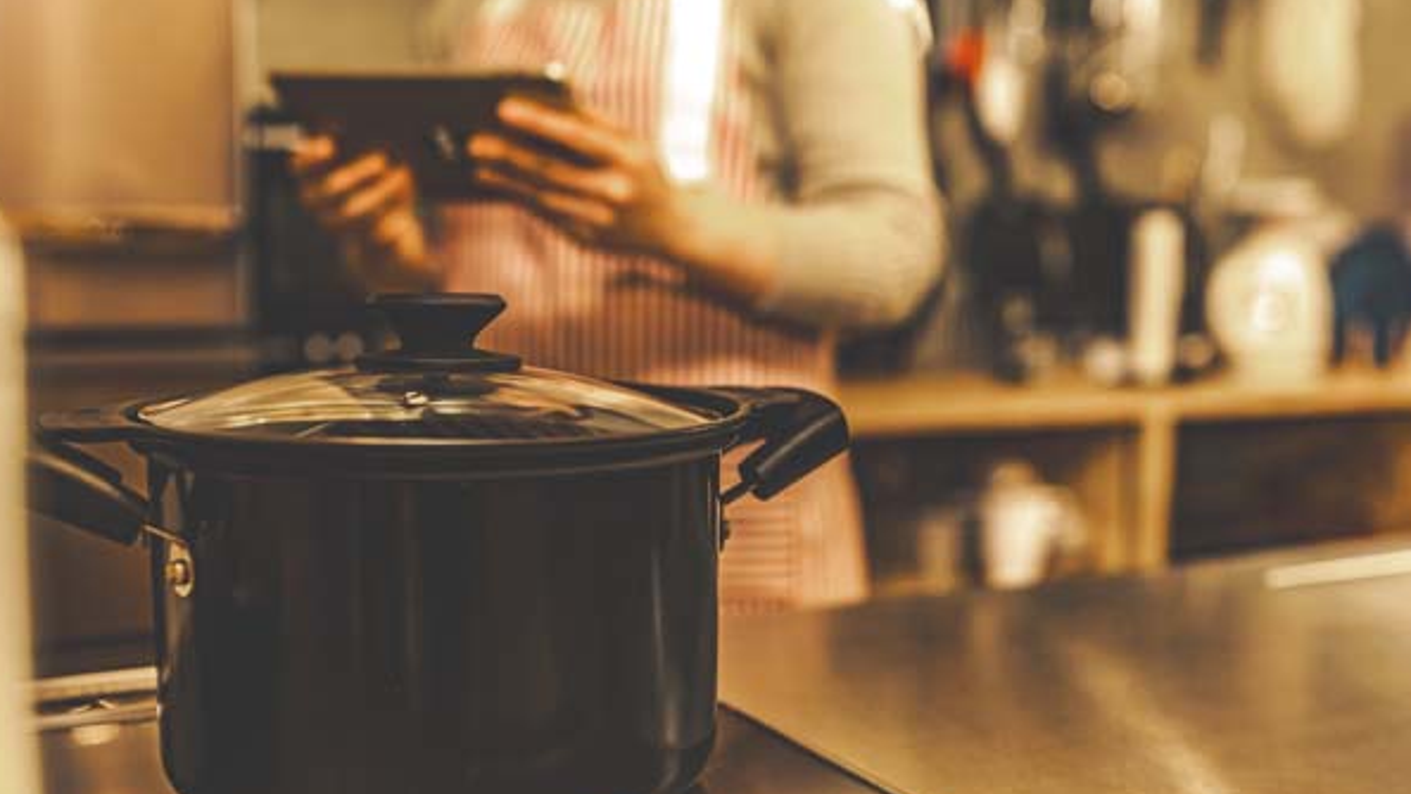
Prompt: What's the distance to the black cooking pot from the camera position? Measure in centimeters. Just the number.
Response: 109

Prompt: Which sits in front relative to the camera, the tablet computer or the glass pot lid?
Response: glass pot lid

Prompt: Give the depth of the spot at [1179, 115] relative to the camera. Measure in centimeters. Just the number.
Response: 360

Prompt: which is nearer, the wooden cabinet or the spot at [868, 41]
Response: spot at [868, 41]

